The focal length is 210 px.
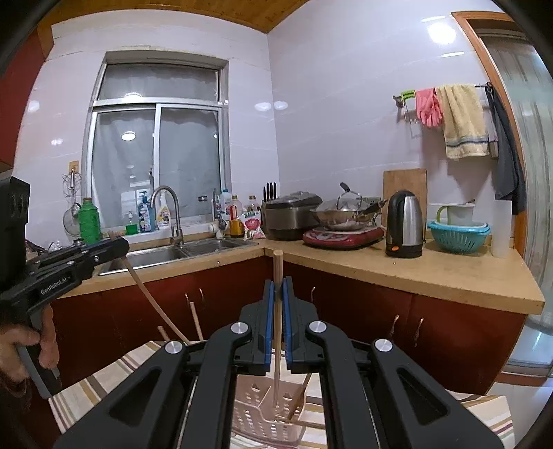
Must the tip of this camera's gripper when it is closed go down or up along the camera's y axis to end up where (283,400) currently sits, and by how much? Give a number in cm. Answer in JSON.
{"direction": "down", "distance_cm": 23.5}

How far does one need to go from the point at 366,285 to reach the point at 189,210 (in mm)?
1313

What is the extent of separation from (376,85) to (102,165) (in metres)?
1.842

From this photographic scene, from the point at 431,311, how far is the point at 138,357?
2.763 ft

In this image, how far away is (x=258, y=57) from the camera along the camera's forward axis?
1.524 m

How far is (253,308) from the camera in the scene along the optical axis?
0.097 metres

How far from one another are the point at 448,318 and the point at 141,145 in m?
1.856

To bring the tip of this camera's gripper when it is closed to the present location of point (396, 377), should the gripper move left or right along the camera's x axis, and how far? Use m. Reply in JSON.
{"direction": "right", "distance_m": 0.038}

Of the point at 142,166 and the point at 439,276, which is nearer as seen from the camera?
the point at 439,276

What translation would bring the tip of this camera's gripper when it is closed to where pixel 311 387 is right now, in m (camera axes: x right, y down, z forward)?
(0.076, 0.314, 0.255)

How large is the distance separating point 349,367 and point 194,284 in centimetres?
86.8

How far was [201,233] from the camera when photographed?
1.375 metres

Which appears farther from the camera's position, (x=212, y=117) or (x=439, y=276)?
(x=212, y=117)

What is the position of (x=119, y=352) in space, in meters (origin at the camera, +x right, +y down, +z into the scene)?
(-0.674, 0.508, 0.606)

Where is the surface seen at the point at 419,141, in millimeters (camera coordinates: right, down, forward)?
(720, -468, 817)

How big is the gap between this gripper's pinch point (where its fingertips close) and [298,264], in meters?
0.711

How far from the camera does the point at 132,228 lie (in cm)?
111.5

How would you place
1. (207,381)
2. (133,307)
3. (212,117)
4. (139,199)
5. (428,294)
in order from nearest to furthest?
(207,381), (428,294), (133,307), (139,199), (212,117)

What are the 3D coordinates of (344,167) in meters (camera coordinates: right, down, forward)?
(0.417, -0.413, 1.233)

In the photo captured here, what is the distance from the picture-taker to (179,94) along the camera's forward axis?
4.403 feet

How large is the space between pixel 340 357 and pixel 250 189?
1.608 meters

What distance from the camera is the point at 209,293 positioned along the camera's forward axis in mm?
865

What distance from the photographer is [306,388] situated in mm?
245

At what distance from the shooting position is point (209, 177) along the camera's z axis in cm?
155.8

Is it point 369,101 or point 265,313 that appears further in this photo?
point 369,101

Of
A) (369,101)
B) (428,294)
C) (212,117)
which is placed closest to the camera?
(428,294)

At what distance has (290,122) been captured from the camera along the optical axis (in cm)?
154.3
